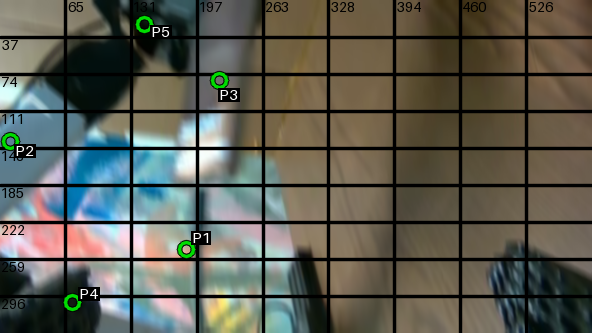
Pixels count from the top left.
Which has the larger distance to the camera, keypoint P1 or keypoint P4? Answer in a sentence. Keypoint P1 is deeper.
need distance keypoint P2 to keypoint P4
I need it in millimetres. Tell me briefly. ~300 mm
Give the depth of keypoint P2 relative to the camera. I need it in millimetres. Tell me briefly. Approximately 322 mm.
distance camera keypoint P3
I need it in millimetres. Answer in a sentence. It's roughly 210 mm from the lens.
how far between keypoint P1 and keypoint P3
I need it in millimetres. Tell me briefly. Around 1006 mm, point to point.
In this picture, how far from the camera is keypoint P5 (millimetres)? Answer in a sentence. The camera is 330 mm from keypoint P5.
